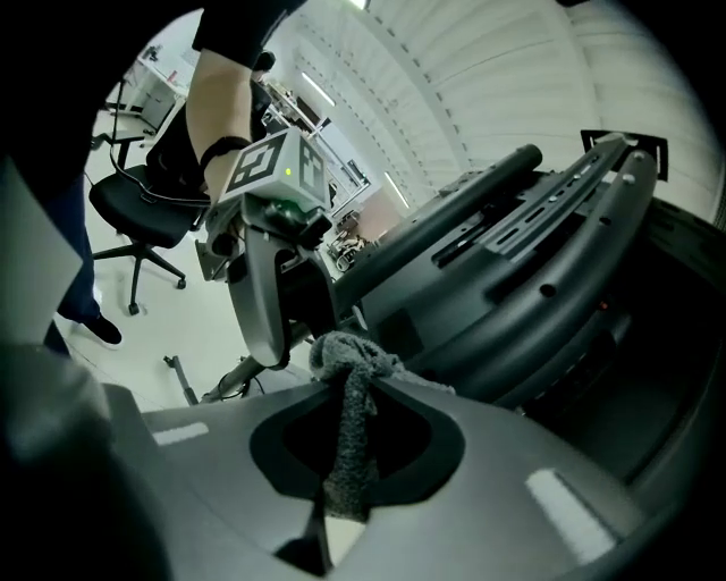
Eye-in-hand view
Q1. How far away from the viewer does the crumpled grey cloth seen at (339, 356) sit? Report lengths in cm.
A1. Approximately 9.6 cm.

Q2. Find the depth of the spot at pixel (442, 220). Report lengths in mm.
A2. Approximately 238 mm.

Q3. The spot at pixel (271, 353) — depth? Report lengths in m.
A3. Approximately 0.093 m.

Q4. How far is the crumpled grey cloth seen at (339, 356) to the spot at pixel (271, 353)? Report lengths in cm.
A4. Approximately 4.2 cm.

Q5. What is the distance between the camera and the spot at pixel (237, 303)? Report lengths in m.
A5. Approximately 0.099 m.

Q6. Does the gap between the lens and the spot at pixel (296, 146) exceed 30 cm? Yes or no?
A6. No.

